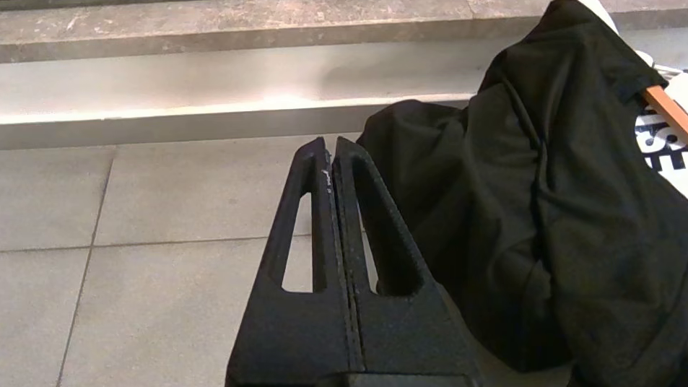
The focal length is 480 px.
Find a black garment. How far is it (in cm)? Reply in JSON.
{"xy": [567, 245], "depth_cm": 42.2}
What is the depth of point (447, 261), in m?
0.506
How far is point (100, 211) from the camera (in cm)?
88.6
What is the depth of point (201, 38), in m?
0.778
